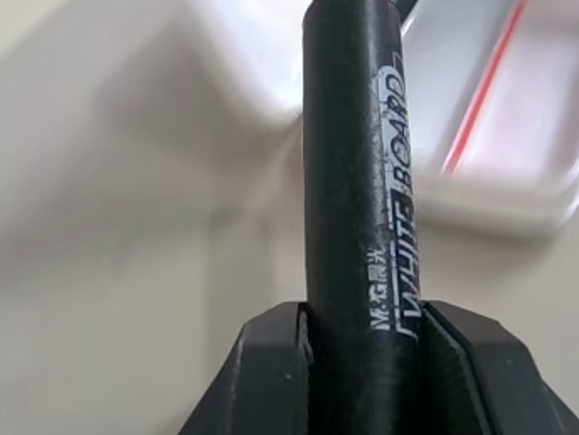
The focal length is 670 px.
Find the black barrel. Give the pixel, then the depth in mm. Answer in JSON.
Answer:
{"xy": [357, 199], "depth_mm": 101}

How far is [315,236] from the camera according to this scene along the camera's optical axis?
0.101 metres

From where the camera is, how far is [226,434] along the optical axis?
64 millimetres

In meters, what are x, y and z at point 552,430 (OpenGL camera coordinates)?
(0.026, -0.021, -0.062)

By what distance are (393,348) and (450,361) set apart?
1.1 cm

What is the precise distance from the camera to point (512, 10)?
278mm

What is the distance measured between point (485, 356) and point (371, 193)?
3.6 centimetres

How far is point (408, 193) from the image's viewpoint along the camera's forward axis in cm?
10.5

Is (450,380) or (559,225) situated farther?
(559,225)

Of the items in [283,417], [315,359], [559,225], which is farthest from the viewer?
[559,225]

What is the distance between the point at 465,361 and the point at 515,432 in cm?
1.1

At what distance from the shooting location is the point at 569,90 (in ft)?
0.789

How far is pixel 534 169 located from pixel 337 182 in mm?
127

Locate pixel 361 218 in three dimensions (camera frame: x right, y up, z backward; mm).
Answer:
(11, 0, -99)

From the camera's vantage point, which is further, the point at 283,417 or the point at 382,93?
the point at 382,93

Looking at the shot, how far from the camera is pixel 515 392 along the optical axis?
0.066 m

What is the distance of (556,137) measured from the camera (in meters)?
0.221

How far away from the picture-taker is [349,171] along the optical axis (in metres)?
0.104
